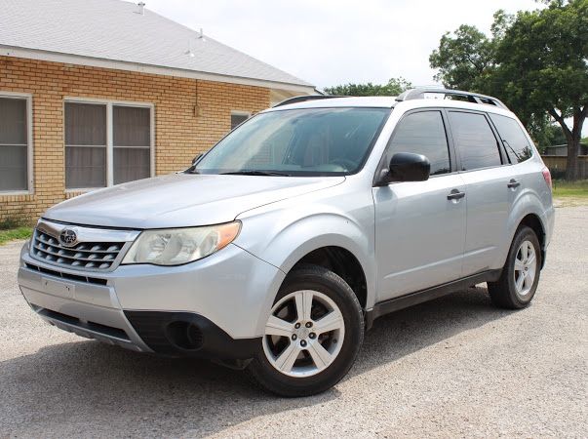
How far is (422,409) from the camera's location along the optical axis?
4020 millimetres

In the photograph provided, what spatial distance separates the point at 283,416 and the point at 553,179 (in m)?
46.4

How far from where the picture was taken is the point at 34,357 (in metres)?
4.95

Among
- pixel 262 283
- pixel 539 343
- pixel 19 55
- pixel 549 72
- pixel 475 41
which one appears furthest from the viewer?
pixel 475 41

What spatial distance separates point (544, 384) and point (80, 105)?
10.9m

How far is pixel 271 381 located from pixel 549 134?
70.4 metres

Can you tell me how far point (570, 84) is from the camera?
135ft

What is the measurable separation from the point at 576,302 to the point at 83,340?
4610 mm

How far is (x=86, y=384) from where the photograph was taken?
440 cm

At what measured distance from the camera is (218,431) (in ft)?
12.1

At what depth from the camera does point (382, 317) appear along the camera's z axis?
20.3 ft

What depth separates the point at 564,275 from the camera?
27.4ft

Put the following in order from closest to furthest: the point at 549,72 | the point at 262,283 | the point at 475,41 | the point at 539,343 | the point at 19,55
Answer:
the point at 262,283 → the point at 539,343 → the point at 19,55 → the point at 549,72 → the point at 475,41

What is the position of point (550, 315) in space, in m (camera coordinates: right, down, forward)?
(2.30, 0.86, 6.30)

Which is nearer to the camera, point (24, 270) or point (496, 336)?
point (24, 270)

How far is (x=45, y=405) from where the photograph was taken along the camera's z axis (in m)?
4.04

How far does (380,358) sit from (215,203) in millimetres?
1830

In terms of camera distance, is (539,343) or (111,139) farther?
(111,139)

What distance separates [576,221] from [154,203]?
520 inches

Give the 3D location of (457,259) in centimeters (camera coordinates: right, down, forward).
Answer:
(126, 30, 541)

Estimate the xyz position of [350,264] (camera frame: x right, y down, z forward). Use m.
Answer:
(0.37, 0.30, 4.58)

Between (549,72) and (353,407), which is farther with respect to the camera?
(549,72)

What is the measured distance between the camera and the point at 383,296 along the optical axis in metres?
4.78
